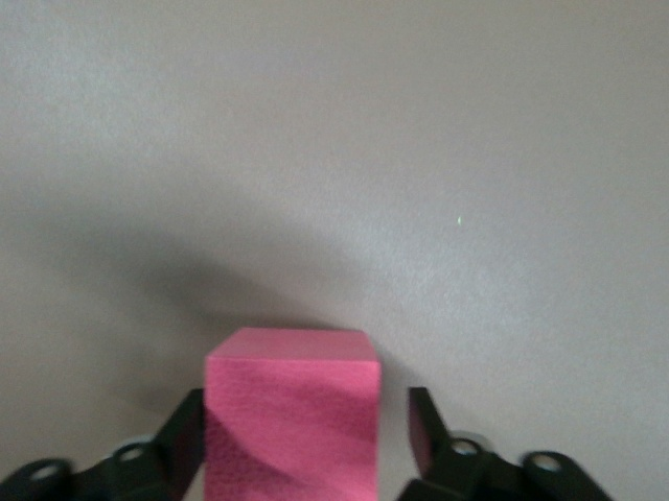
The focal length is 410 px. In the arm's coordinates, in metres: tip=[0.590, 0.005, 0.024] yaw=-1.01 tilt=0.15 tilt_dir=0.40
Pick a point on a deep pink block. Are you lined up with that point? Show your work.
Deep pink block: at (291, 396)
Where the gripper would land: (310, 399)
Error right in the picture ~ -0.005 m
Error up in the picture ~ 0.011 m
Picture right, in the arm's axes = (cos(yaw), sin(yaw)) = (cos(-1.01), sin(-1.01)) = (0.532, -0.847)
Picture up, in the arm's axes = (-sin(yaw), cos(yaw)) = (0.847, 0.532)
Move = error right * picture right + error up * picture up = -0.005 * (0.532, -0.847) + 0.011 * (0.847, 0.532) = (0.007, 0.010) m
Goal = tip + move = (0.590, 0.005) + (0.007, 0.010) = (0.597, 0.015) m
Distance to move = sqrt(0.007**2 + 0.010**2) = 0.012 m
Lined up (within 0.02 m)? 0.012 < 0.02, so yes
